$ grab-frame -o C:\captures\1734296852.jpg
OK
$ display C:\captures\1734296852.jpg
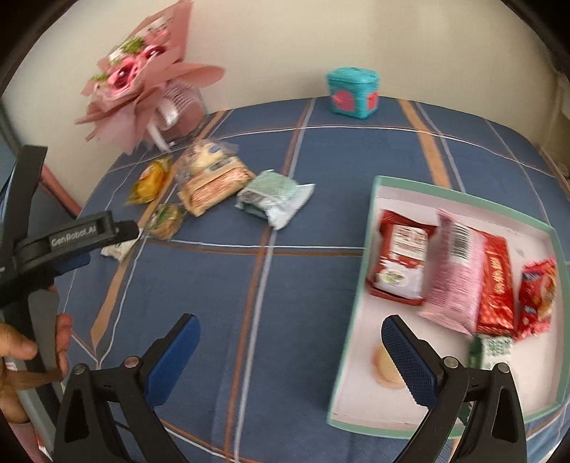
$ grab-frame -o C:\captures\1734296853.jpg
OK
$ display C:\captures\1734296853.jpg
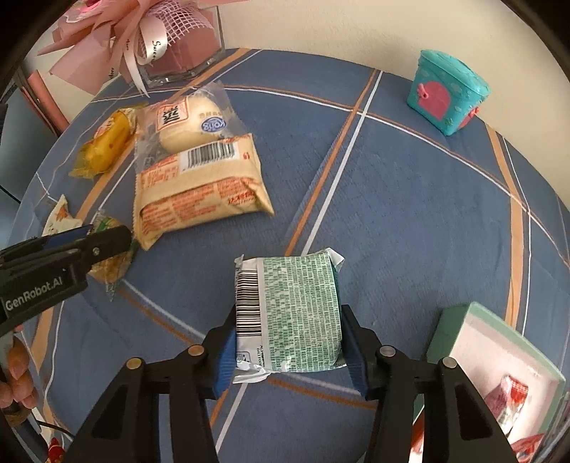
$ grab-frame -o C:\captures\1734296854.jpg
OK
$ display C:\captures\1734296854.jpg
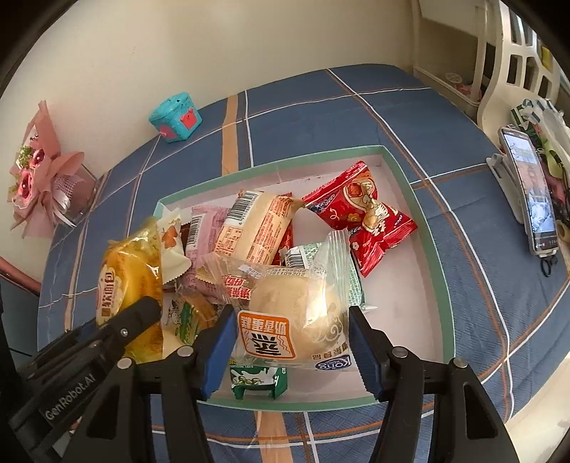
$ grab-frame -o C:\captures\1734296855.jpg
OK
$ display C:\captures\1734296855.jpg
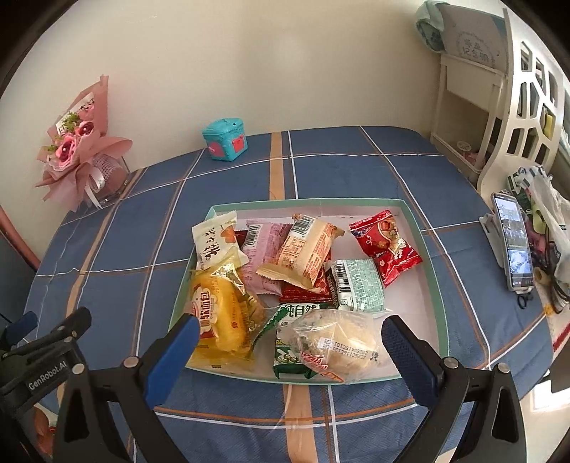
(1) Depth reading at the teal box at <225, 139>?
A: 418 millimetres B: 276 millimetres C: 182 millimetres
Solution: A
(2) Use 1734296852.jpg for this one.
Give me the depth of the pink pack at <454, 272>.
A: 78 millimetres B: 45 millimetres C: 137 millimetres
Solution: C
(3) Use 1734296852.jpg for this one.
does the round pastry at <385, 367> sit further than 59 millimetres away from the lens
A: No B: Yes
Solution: B
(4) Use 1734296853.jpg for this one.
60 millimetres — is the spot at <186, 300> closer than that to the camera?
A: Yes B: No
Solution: B
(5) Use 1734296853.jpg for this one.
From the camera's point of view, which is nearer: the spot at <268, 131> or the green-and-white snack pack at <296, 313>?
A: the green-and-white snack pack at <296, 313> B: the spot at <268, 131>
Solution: A
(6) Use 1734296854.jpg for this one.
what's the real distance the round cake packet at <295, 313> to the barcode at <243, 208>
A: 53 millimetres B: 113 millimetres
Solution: B
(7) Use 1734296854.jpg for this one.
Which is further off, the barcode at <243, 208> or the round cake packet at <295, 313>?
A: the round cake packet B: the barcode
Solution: B
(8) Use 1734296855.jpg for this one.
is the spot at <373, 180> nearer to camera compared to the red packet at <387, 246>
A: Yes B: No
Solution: B
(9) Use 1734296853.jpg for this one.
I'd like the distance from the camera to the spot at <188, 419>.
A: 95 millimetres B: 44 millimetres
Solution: B
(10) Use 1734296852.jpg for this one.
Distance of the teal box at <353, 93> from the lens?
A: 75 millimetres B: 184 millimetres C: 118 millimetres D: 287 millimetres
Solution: D
